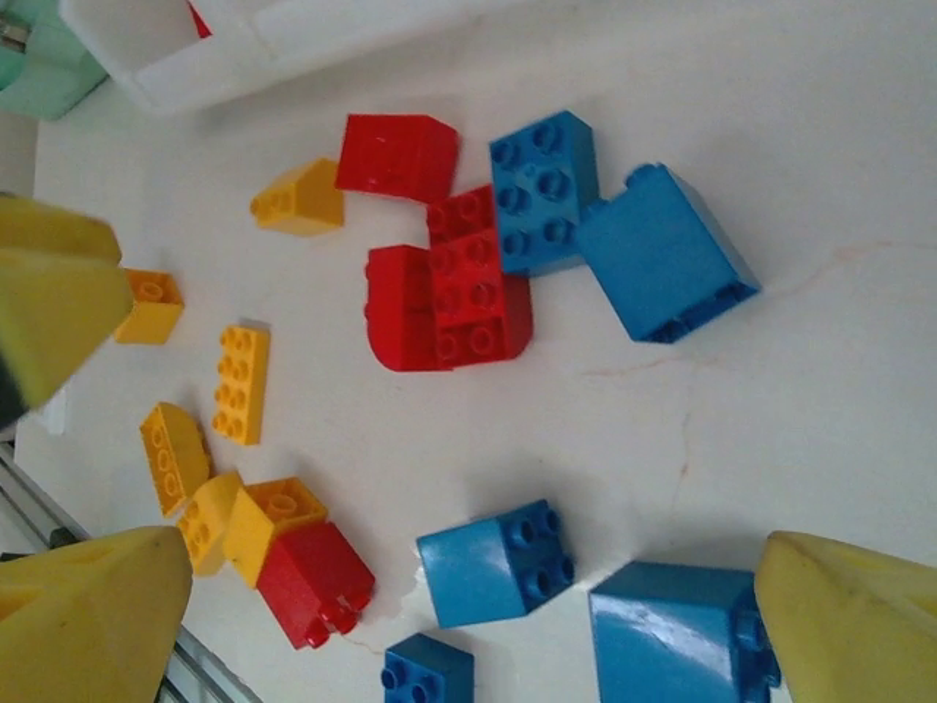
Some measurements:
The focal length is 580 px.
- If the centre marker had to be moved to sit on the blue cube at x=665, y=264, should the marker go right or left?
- right
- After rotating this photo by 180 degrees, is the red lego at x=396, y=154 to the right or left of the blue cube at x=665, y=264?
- right
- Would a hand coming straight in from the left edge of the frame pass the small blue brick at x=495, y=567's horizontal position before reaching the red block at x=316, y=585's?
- no
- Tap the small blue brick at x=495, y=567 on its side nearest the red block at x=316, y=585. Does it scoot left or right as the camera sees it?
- right
